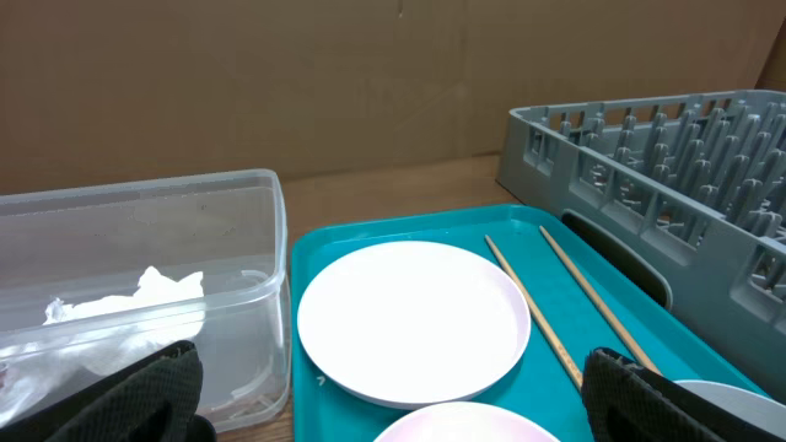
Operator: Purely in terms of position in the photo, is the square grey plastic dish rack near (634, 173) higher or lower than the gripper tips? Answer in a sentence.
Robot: The square grey plastic dish rack near (634, 173) is higher in the photo.
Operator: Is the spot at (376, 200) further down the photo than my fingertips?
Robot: No.
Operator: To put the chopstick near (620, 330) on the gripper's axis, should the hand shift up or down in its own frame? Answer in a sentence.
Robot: To aim directly at the chopstick near (620, 330), the end effector must shift, in its own frame, down.
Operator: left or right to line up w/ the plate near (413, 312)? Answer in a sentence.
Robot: For alignment with the plate near (413, 312), the direction of travel is right.
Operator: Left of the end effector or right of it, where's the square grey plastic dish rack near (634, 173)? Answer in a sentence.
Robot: With the gripper as reference, the square grey plastic dish rack near (634, 173) sits to the right.
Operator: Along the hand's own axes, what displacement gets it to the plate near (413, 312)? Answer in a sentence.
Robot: Measured from the fingertips in the gripper's frame, the plate near (413, 312) lies 0.017 m right, 0.149 m down and 0.204 m forward.
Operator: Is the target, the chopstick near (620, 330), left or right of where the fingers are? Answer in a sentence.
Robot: With the gripper as reference, the chopstick near (620, 330) sits to the right.
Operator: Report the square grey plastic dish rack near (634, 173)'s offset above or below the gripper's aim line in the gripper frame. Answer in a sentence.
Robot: The up/down move of the end effector in its own frame that lines it up with the square grey plastic dish rack near (634, 173) is 0.048 m down.
